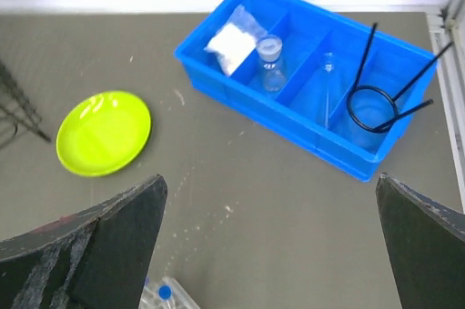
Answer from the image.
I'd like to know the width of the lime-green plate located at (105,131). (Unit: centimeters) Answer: roughly 15.2 cm
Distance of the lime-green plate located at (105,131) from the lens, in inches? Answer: Looks like 22.7 in.
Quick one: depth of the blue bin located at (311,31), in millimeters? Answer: It's roughly 615 mm from the lens.
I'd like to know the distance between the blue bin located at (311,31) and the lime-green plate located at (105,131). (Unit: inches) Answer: They're about 15.0 in apart.
